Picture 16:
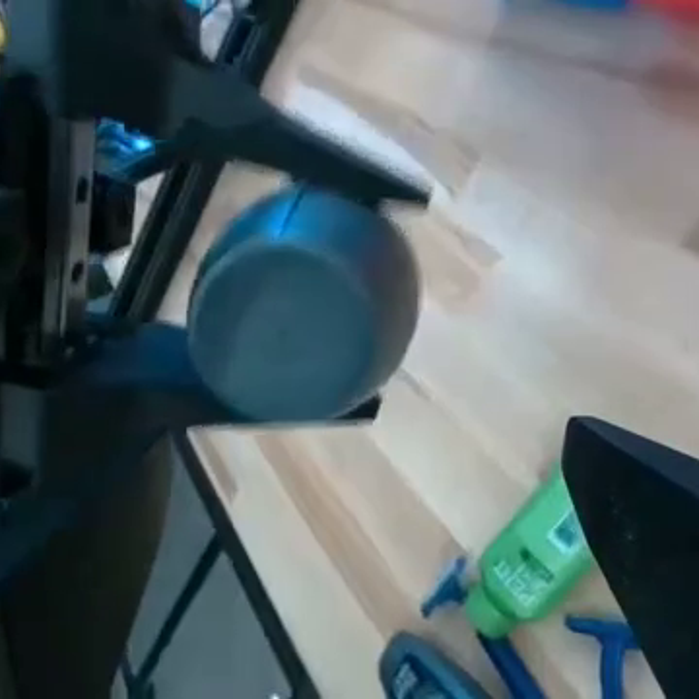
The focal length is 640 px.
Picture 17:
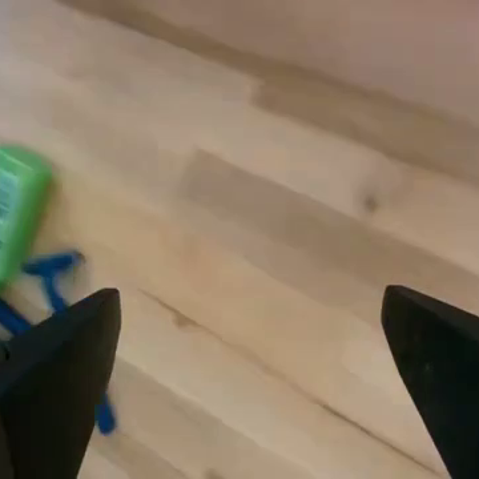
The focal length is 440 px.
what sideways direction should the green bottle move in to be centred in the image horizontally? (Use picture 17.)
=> right
